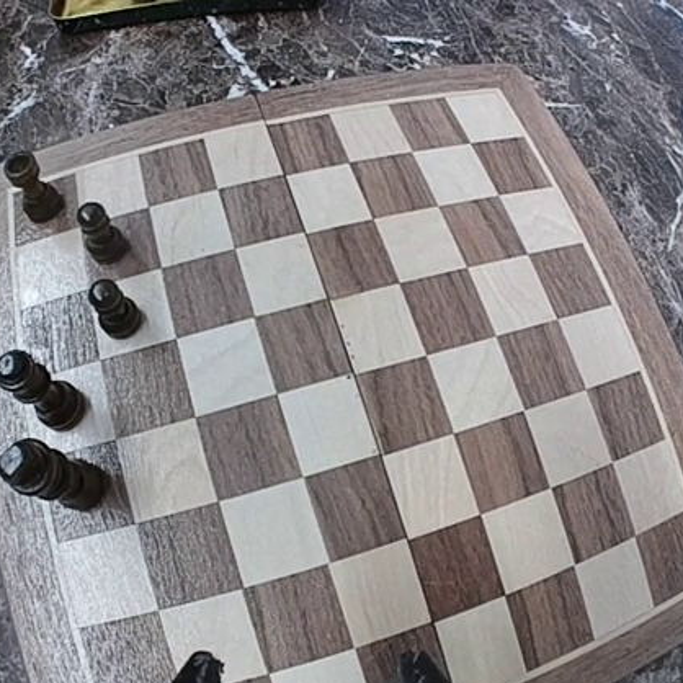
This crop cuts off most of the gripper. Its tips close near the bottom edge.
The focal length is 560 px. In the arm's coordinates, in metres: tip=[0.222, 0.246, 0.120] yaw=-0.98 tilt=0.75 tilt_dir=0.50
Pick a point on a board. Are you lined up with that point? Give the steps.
Board: at (396, 424)
Going straight down, the gripper lands at: (286, 626)
Gap right in the picture ≈ 0.038 m
Gap up in the picture ≈ 0.071 m
Picture right, in the arm's axes = (cos(yaw), sin(yaw)) = (cos(-0.98), sin(-0.98)) = (0.557, -0.830)
Picture up, in the arm's axes = (-sin(yaw), cos(yaw)) = (0.830, 0.557)
Move = gap right · picture right + gap up · picture up = 0.038 · (0.557, -0.830) + 0.071 · (0.830, 0.557) = (0.080, 0.008) m
New position = tip + move = (0.222, 0.246) + (0.080, 0.008) = (0.302, 0.254) m
Distance to move = √(0.080² + 0.008²) = 0.080 m
Lined up (within 0.02 m)? 0.080 ≥ 0.02, so no
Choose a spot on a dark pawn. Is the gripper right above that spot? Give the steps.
Dark pawn: at (22, 376)
Going straight down, the gripper lands at: (286, 626)
Gap right in the picture ≈ -0.080 m
Gap up in the picture ≈ 0.071 m
Picture right, in the arm's axes = (cos(yaw), sin(yaw)) = (cos(-0.98), sin(-0.98)) = (0.557, -0.830)
Picture up, in the arm's axes = (-sin(yaw), cos(yaw)) = (0.830, 0.557)
Move = gap right · picture right + gap up · picture up = -0.080 · (0.557, -0.830) + 0.071 · (0.830, 0.557) = (0.014, 0.106) m
New position = tip + move = (0.222, 0.246) + (0.014, 0.106) = (0.236, 0.352) m
Distance to move = √(0.014² + 0.106²) = 0.107 m
Lined up (within 0.02 m)? 0.107 ≥ 0.02, so no
